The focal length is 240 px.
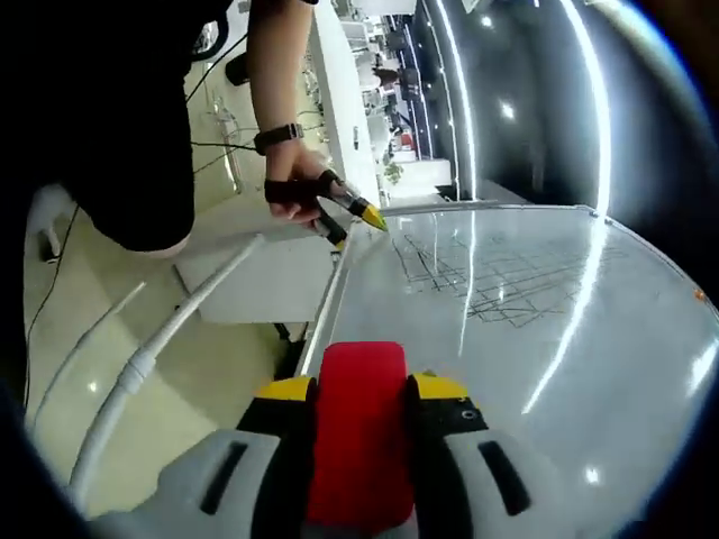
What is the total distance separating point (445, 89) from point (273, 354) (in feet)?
18.905

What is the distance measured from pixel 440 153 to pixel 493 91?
9.703 ft

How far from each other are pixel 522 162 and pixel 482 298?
11.103 ft

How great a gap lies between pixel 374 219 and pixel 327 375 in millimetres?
269

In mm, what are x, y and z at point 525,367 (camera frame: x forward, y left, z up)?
(118, -107, -62)

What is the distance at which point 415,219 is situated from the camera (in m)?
0.392

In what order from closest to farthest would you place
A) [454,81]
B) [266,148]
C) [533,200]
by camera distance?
1. [266,148]
2. [533,200]
3. [454,81]

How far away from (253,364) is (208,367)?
0.336 m

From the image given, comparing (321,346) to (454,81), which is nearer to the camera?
(321,346)

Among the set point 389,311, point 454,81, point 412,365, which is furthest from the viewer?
point 454,81

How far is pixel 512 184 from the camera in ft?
9.129

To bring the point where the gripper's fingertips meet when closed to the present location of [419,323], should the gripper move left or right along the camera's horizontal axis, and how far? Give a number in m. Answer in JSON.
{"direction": "right", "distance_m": 0.033}

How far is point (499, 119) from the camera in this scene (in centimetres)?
253.5

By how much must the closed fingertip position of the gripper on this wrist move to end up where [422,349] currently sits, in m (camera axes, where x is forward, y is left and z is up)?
(0.025, -0.031, 0.003)

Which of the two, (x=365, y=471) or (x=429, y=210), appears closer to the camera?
(x=365, y=471)

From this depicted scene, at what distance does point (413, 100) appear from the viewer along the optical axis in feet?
9.456

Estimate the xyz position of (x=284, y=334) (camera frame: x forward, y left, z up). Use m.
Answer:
(1.389, 0.479, -0.382)

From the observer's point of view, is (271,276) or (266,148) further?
(271,276)

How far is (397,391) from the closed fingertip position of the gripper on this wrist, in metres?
0.029

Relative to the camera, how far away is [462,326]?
0.539 feet

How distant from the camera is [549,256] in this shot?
224 millimetres

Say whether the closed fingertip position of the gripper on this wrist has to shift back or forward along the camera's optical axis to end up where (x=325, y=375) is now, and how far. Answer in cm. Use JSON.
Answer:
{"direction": "back", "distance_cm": 2.2}

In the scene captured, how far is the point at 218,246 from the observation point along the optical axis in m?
0.552

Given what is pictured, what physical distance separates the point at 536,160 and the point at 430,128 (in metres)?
3.713

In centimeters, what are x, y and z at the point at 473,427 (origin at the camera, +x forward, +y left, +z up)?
(6.3, -3.9, -5.4)

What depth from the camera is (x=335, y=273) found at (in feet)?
0.852

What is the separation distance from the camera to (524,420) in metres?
0.088
